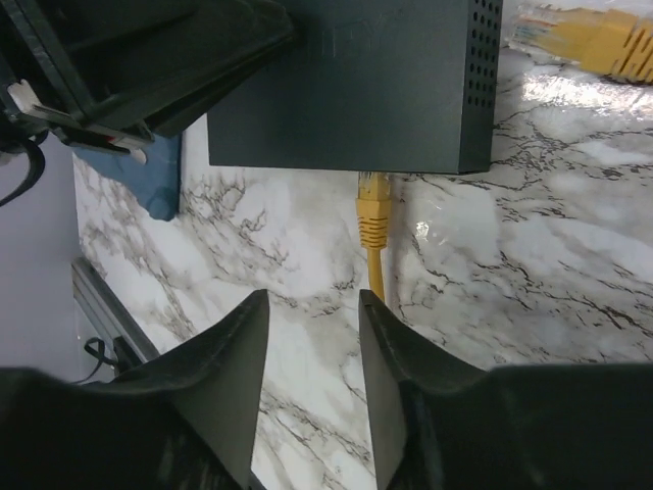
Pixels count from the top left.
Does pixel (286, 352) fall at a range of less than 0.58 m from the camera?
yep
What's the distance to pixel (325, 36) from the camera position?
0.161 m
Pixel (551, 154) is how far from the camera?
0.133 m
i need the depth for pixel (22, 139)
0.150 m
